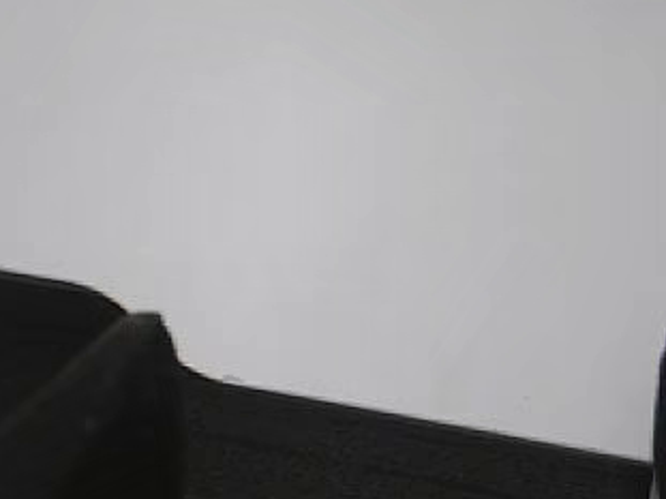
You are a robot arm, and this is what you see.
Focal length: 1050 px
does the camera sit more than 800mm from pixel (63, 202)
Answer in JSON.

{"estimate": false}

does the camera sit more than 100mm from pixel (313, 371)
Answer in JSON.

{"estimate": true}

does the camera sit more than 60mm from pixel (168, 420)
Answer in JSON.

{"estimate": true}

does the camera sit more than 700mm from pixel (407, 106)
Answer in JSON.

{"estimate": false}

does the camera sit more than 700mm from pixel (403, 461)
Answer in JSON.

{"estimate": true}

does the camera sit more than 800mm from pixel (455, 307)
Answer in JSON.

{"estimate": false}

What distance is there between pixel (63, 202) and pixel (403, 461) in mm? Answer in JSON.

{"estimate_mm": 757}

